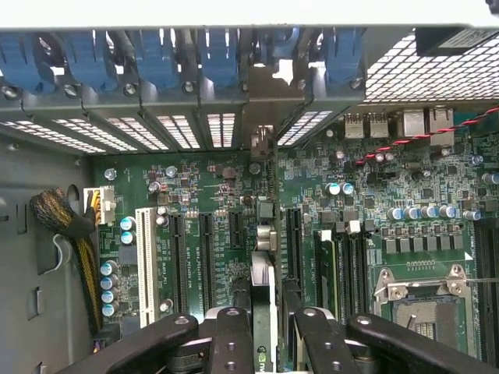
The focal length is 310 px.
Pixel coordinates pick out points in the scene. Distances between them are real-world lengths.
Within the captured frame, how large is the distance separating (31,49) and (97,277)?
0.509 feet

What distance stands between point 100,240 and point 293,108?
0.16 metres

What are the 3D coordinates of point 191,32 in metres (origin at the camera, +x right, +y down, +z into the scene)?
(-0.019, -0.052, 0.101)

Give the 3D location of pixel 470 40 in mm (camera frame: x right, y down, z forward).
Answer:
(63, -43, 86)

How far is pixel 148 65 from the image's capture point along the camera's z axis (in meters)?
0.10

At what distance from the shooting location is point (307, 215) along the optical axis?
0.22m

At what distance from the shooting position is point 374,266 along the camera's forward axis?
0.731ft

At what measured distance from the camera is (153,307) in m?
0.20

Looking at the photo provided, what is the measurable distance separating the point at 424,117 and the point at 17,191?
238 millimetres

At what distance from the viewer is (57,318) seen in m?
0.17

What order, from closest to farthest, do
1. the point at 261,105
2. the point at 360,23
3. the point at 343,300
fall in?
the point at 360,23 < the point at 261,105 < the point at 343,300

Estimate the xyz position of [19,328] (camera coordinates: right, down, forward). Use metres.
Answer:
(-0.106, 0.063, 0.140)

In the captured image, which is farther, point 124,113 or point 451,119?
point 451,119

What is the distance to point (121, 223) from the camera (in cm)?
20.4

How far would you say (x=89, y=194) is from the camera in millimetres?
187

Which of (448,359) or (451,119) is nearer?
(448,359)

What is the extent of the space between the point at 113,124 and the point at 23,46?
0.04 meters

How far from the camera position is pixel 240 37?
3.89 inches

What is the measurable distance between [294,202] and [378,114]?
0.271 feet

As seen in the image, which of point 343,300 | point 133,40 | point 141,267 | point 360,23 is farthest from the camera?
point 343,300

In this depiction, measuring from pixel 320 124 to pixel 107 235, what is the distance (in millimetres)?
158

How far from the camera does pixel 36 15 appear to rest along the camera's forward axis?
6.6 cm
